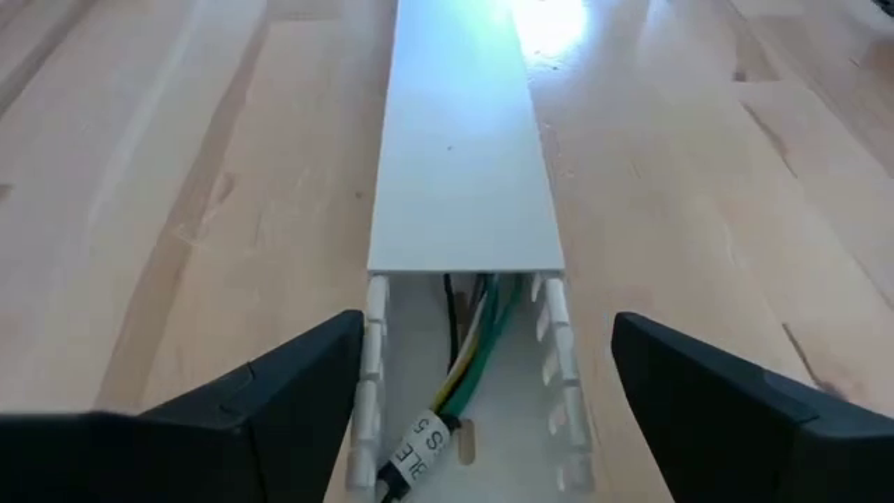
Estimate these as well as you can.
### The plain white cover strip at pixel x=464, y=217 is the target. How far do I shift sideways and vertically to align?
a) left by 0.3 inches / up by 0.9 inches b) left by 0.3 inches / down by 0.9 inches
a

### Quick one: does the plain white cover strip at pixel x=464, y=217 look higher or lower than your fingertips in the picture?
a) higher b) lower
a

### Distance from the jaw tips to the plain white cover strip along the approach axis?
0.9 inches

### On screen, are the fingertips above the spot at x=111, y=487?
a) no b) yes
b

